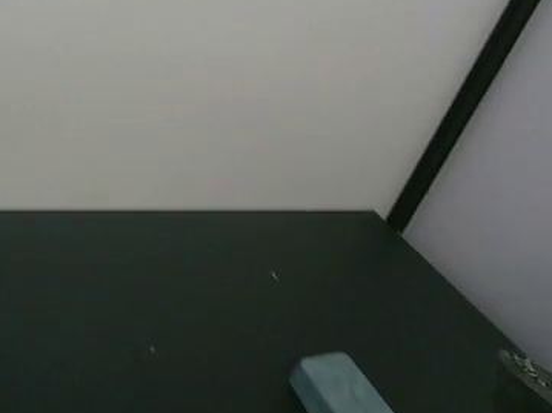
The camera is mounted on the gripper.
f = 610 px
<question>How far away from the viewer does pixel (489,392) sit?</question>
<answer>75.2 centimeters</answer>
<question>Give me the range from the camera to pixel (2,307).</question>
<answer>55.3 centimeters</answer>
<question>From this vantage point, how far off is pixel (515,65)?</question>
<answer>93.7 centimeters</answer>
<question>What's the z-distance of pixel (272,376) from the camera?</question>
<answer>62.6 centimeters</answer>
